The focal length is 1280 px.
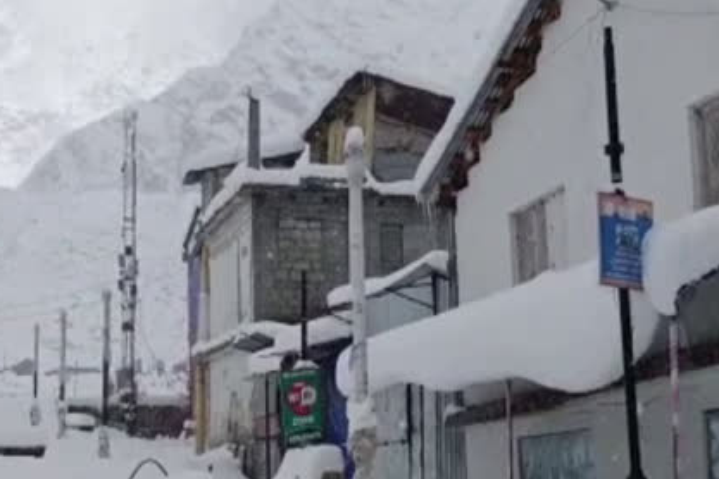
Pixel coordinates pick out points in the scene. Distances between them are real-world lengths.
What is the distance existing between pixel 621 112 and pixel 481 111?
127 inches

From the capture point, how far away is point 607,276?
9.94 m

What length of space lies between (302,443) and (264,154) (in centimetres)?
1843

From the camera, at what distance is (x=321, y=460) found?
14.8m

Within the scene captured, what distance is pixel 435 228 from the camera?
85.7 feet

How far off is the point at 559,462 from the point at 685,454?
2.85 metres

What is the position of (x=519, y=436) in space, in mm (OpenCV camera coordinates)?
(1906, 2352, 15400)

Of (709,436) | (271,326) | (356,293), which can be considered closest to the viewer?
(709,436)

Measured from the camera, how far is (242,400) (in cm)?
3282

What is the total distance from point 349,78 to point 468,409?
53.2 ft

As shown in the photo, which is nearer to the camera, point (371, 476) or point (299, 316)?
point (371, 476)

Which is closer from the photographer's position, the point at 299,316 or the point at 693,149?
the point at 693,149

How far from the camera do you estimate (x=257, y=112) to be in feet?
117

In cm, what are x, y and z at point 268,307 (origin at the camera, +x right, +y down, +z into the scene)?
(-219, 163, 3045)

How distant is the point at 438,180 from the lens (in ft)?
58.6

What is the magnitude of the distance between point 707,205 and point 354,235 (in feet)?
12.2

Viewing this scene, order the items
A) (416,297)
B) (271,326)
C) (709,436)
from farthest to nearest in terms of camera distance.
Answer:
(271,326)
(416,297)
(709,436)

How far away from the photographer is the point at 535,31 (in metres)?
15.3

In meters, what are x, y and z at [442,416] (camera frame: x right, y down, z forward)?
(1.30, 2.79, 20.37)

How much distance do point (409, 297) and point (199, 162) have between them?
59.2 ft

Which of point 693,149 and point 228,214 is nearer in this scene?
point 693,149

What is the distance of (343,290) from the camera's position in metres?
24.2

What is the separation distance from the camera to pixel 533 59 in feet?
51.0
